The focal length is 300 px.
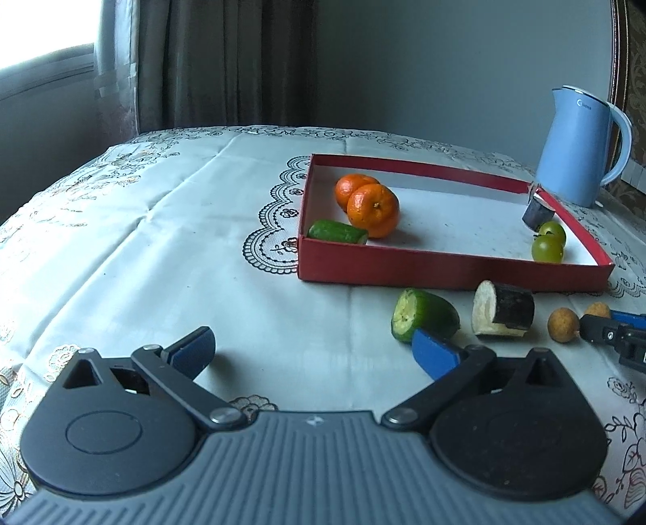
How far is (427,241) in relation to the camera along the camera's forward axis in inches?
9.83

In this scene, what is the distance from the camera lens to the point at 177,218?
0.864 ft

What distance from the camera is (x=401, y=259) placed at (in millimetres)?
182

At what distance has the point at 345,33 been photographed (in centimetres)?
100.0

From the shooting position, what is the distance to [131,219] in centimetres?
26.1

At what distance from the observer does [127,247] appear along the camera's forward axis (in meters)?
0.22

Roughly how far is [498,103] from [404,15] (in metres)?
0.51

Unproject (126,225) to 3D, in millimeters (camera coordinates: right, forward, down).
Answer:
(-183, 251, -30)

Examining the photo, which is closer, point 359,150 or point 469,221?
point 469,221

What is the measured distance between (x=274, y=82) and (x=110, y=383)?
1.23 m

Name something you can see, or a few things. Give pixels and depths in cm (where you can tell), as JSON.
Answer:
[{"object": "cucumber chunk", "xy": [424, 319], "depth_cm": 15.1}, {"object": "lace tablecloth", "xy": [162, 250]}]

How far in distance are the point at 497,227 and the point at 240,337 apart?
27.9 cm

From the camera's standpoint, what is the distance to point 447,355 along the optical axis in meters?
0.10

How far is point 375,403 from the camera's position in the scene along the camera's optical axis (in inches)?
5.14

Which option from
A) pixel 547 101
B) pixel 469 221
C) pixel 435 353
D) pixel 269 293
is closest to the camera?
pixel 435 353

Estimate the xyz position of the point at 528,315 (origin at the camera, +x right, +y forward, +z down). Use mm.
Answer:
(130, 148, 36)

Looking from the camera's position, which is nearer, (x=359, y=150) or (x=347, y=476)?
(x=347, y=476)

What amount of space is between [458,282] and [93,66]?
91.9 centimetres
